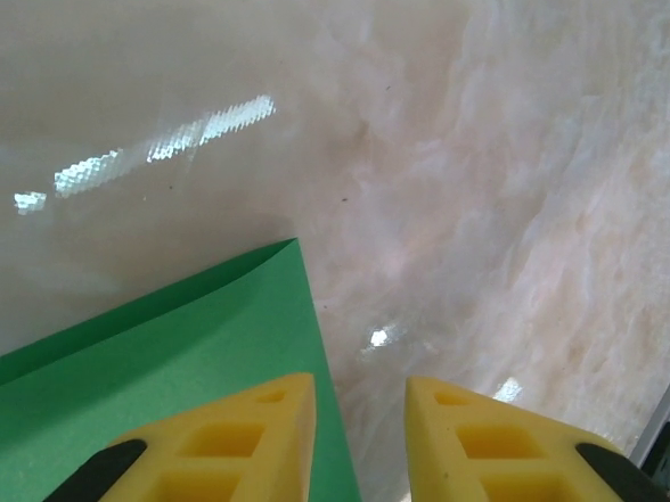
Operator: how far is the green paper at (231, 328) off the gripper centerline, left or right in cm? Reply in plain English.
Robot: Probably 3.6cm to the left.
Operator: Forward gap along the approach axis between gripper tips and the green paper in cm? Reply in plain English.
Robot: Approximately 3.1cm.
